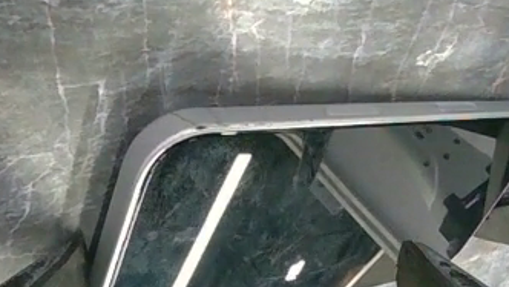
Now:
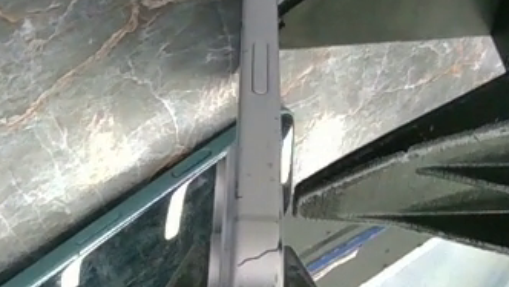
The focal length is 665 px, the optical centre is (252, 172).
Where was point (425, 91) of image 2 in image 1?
out of view
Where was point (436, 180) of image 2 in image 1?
out of view
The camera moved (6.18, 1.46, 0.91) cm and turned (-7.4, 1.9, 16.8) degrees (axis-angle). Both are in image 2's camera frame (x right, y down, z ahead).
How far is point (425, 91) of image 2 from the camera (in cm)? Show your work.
In image 1: out of view, so can't triangulate
Estimated depth ≈ 36.1 cm
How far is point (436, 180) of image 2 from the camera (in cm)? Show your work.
In image 1: out of view, so can't triangulate
Estimated depth ≈ 16.9 cm
